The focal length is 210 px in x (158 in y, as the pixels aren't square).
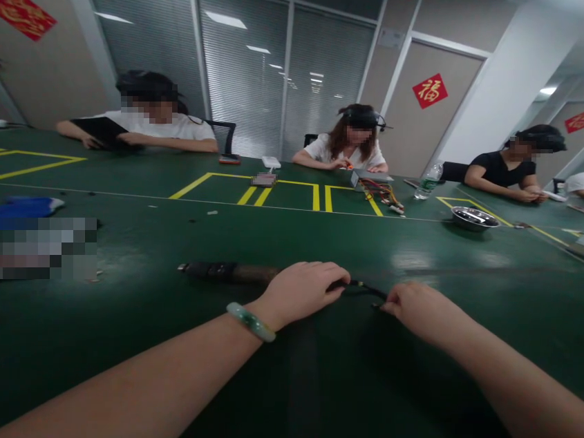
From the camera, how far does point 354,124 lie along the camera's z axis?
0.960 metres

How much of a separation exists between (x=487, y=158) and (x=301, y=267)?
1.494 meters

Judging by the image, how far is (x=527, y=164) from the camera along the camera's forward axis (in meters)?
1.013

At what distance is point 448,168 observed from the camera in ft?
6.607

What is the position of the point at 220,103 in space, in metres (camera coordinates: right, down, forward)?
(-0.878, -1.959, 2.887)

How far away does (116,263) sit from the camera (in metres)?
0.447

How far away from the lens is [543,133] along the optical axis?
2.662 ft

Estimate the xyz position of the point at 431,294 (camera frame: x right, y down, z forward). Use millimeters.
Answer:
(183, 134, 257)

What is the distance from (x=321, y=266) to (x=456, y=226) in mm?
584

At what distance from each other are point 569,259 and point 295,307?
89.1 centimetres

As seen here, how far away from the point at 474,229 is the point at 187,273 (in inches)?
31.28

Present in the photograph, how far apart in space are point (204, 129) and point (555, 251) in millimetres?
1679

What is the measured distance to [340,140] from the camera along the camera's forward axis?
1.045m

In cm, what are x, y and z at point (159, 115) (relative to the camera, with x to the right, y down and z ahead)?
(-63.3, -69.1, 120.9)

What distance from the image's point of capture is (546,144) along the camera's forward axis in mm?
828

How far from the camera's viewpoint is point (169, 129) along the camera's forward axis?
125.0 centimetres

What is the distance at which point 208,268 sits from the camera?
15.50 inches
